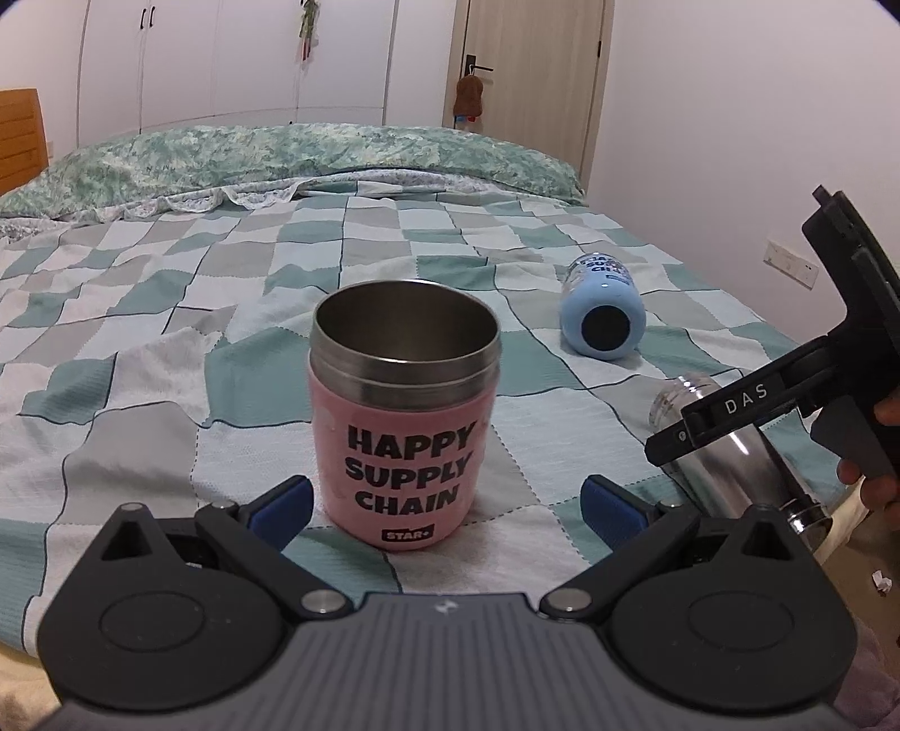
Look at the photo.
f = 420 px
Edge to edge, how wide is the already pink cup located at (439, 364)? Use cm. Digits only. 7.0
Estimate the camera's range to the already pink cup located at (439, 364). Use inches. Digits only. 5.6
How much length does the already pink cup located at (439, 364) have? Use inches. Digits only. 5.1
